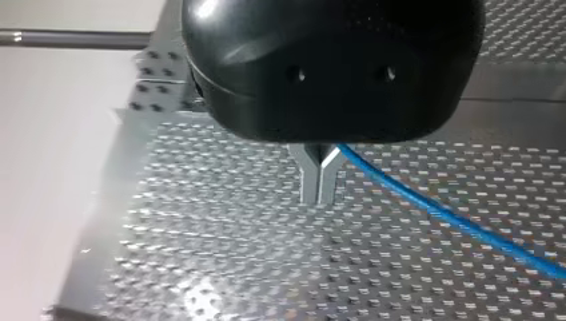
When the spot at (x=190, y=162) and the spot at (x=439, y=224) are compared by camera distance, the farther is the spot at (x=190, y=162).
As the crow flies, the spot at (x=135, y=175) to the spot at (x=435, y=278) is 36.2cm.
Looking at the spot at (x=56, y=55) and the spot at (x=7, y=175), what sits nearer the lens is the spot at (x=7, y=175).
